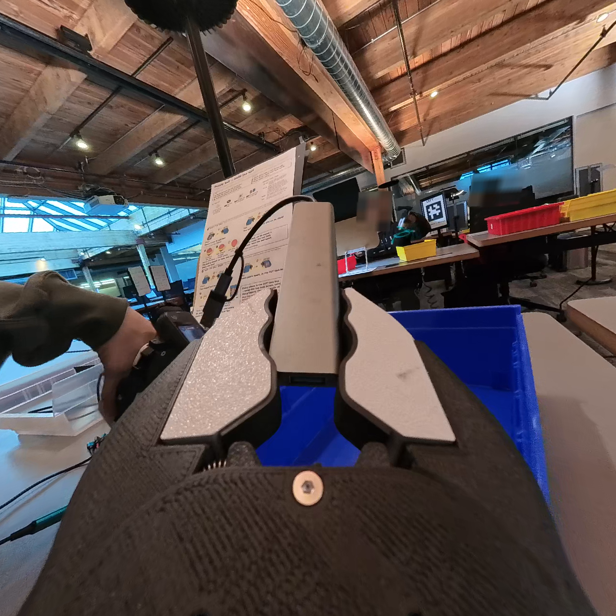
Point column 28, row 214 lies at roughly 4.97 metres from the camera.
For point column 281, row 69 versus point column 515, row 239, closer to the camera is point column 515, row 239.
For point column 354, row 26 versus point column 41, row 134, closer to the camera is point column 354, row 26.
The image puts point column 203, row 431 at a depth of 0.06 metres.
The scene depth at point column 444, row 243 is 2.53 metres.
